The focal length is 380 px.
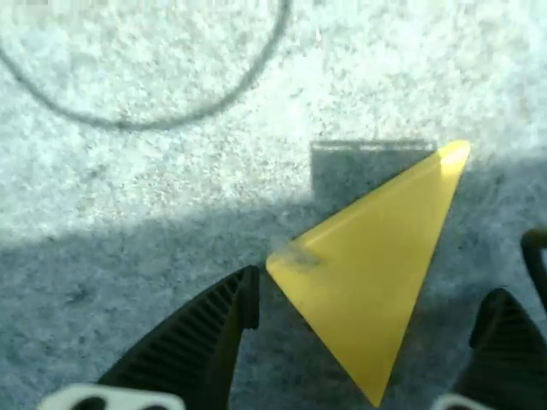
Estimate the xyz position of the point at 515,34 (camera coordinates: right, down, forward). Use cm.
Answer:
(6.5, -4.8, 10.7)

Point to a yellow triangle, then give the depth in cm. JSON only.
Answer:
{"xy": [375, 265], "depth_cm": 11.7}

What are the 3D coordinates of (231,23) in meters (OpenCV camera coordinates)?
(-0.015, -0.052, 0.111)

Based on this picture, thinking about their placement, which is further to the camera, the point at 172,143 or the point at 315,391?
the point at 315,391

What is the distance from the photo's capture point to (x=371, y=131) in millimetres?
117

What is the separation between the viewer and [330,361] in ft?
0.476

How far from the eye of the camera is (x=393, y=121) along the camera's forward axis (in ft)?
0.381

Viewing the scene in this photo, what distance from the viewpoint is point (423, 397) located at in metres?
0.148

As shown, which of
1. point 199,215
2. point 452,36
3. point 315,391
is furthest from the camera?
point 315,391

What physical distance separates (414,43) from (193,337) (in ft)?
0.323

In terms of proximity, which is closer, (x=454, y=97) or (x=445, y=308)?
(x=454, y=97)

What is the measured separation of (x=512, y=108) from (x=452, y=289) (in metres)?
0.061

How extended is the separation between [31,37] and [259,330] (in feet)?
0.395

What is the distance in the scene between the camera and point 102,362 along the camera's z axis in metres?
0.150

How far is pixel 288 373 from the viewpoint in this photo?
14.8cm

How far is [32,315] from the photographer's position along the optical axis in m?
0.145

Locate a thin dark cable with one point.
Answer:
[147,125]

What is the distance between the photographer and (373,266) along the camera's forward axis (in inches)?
4.61

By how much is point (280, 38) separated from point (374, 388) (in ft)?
0.377
